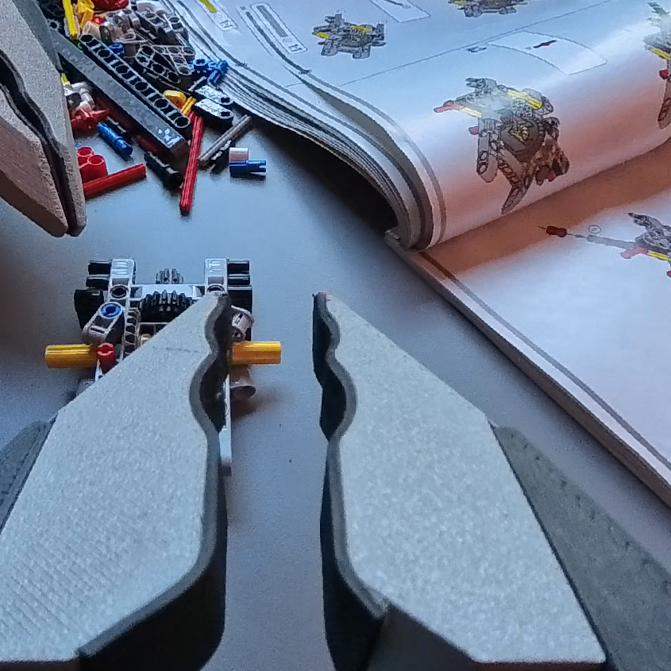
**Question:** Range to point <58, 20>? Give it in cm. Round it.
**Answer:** around 34 cm

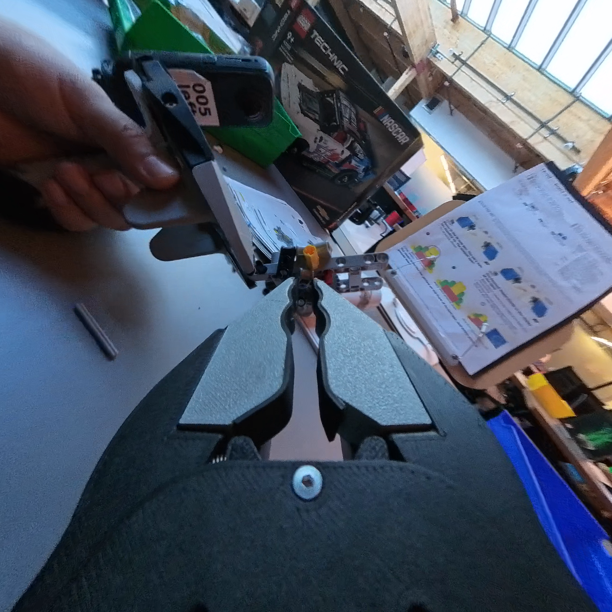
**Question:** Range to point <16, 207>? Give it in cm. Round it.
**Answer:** around 17 cm

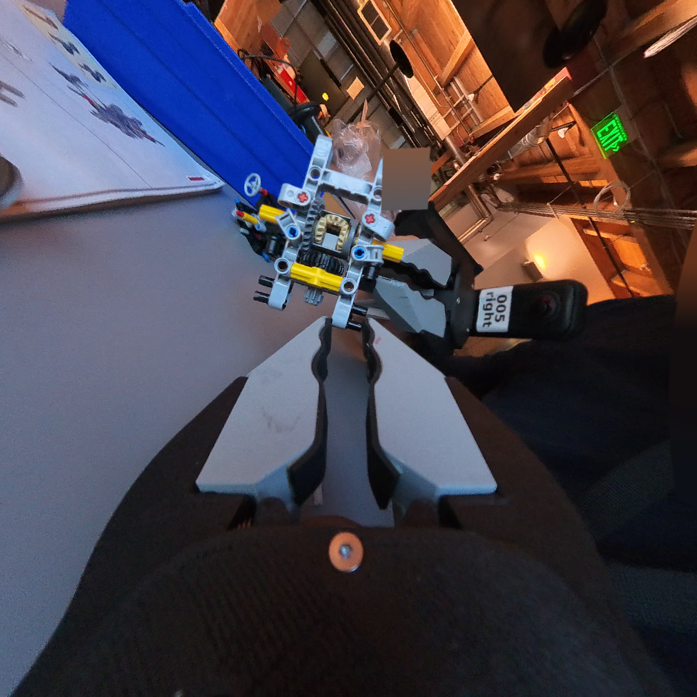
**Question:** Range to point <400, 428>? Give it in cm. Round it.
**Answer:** around 8 cm

